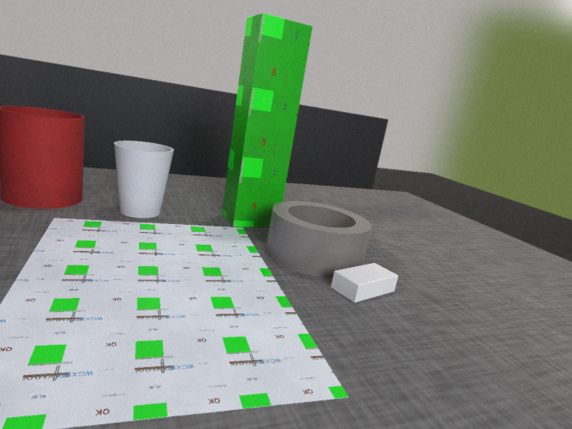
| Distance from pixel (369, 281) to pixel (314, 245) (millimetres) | 64 millimeters |
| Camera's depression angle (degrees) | 16° |
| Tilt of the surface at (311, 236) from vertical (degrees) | 0° |
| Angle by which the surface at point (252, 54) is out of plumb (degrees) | 1° |
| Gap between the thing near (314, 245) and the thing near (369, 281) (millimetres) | 12 millimeters |
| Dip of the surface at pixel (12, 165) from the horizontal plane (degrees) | 90° |
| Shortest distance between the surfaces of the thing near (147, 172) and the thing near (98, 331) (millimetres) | 16 millimeters |
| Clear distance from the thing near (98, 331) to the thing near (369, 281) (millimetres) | 51 millimeters |
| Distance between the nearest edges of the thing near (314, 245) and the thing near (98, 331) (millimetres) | 10 millimeters |
